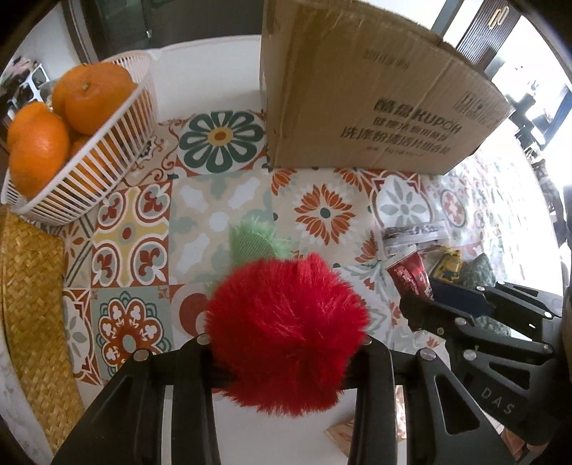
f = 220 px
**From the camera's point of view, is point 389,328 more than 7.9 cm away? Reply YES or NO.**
YES.

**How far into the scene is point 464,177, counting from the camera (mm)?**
Roughly 244 mm.

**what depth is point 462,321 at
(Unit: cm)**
Roughly 8.4 cm.

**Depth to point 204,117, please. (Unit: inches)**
Roughly 8.4 in.

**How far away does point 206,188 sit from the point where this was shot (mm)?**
Roughly 188 mm.

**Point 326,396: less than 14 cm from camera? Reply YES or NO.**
YES.

